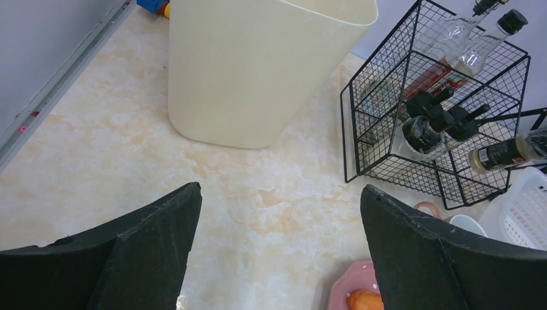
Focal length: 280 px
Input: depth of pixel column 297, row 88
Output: I'd say 32.2 cm.
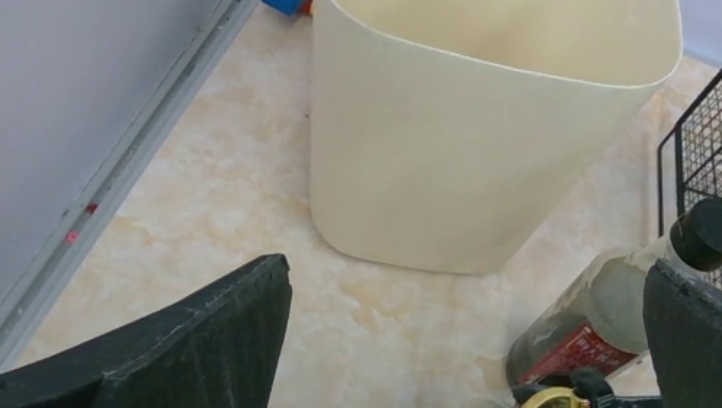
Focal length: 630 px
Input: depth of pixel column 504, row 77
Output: I'd say 29.2 cm.
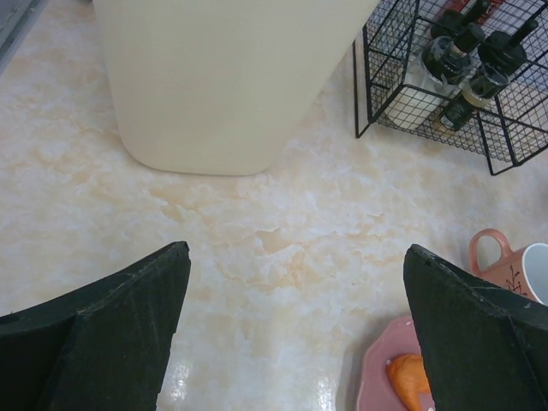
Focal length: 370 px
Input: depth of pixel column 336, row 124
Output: I'd say 52.6 cm.
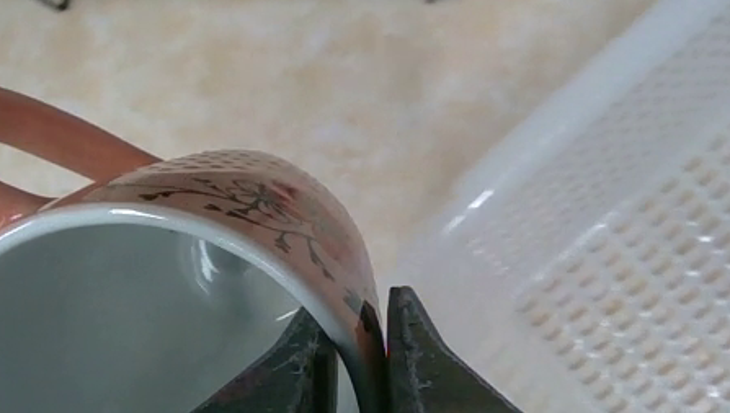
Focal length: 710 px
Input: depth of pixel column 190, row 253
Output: I'd say 17.8 cm.
